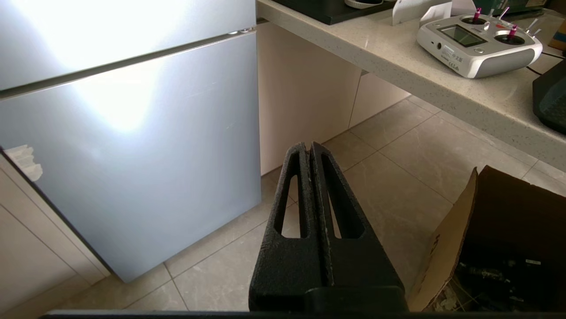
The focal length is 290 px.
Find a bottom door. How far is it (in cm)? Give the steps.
Location: (145, 155)
Edge pixels: (45, 196), (258, 137)
Apparent span = √((258 − 45)² + (196 − 137)²) = 221 px
Real span ≈ 61.9 cm
Depth = focal length × real span ÷ apparent span = 290 × 61.9 ÷ 221 = 81.2 cm
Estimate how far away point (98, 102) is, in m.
0.626
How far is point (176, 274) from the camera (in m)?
1.098
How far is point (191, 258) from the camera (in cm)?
114.5
